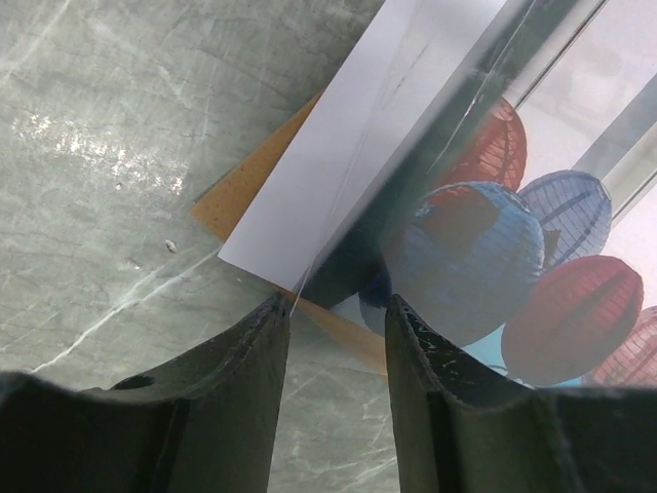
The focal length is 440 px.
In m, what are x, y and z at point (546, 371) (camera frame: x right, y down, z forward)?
(0.093, 0.053, 0.182)

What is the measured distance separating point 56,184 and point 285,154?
6.3 centimetres

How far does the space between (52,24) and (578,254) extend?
17.5 cm

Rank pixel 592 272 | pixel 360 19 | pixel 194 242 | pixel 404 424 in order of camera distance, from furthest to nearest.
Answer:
pixel 592 272 → pixel 194 242 → pixel 360 19 → pixel 404 424

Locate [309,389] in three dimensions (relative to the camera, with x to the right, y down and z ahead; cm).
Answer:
(-0.7, 5.6, 17.3)

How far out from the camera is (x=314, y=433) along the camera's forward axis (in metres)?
0.18

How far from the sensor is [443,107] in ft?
0.42

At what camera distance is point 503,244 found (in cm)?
15.2

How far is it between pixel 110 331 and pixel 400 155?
0.360ft

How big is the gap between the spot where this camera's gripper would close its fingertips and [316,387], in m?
0.04

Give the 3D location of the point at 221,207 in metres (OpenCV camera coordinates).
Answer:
(-0.031, -0.011, 0.133)

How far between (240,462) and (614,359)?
0.573 ft

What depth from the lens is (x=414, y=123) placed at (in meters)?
0.13

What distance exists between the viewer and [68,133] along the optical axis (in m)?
0.12

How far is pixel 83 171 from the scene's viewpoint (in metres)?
0.12

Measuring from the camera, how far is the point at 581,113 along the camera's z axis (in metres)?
0.14

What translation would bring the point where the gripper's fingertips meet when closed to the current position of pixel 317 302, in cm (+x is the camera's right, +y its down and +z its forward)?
(-0.6, 0.1, 0.2)

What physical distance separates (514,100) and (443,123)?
23 millimetres

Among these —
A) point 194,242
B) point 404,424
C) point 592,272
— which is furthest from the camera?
point 592,272

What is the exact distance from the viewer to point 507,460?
0.04 meters

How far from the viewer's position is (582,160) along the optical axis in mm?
142

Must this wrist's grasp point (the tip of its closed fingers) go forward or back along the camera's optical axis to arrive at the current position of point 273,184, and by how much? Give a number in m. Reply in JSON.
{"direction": "back", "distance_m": 0.018}

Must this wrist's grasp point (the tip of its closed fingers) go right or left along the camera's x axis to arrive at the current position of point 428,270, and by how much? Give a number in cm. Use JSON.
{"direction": "right", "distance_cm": 3.2}

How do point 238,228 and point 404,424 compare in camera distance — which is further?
point 238,228

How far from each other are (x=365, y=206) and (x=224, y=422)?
0.08 metres

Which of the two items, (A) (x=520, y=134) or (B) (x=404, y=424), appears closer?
(B) (x=404, y=424)
